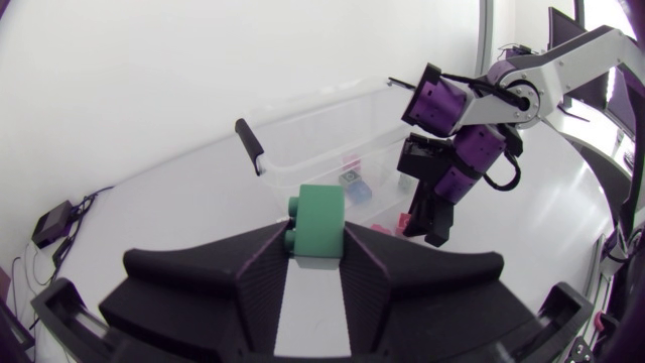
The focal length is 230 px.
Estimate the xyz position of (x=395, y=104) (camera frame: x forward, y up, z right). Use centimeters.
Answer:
(39.0, 11.0, 15.1)

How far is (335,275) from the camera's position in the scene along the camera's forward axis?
11.47 inches

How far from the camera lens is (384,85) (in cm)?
39.2

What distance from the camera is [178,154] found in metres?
0.60

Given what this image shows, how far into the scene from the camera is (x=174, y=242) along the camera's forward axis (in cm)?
35.3

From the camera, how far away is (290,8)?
0.54m

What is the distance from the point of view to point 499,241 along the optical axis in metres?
0.27

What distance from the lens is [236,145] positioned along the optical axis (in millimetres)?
606

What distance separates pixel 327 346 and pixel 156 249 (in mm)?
346

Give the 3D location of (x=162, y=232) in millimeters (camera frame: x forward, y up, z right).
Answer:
(373, -137, -302)

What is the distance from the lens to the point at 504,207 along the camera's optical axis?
1.062 ft

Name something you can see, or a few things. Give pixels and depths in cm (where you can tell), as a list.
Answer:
- clear container (302, 127)
- green brick (324, 218): 9.3 cm

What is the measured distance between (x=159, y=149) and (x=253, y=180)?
1.138 feet

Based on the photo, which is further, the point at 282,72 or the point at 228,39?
the point at 282,72

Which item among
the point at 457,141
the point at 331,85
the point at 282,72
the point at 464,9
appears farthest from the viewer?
the point at 464,9

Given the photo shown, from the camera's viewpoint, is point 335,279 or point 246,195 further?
point 246,195

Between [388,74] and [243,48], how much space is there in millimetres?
554

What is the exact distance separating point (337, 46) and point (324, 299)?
0.69m
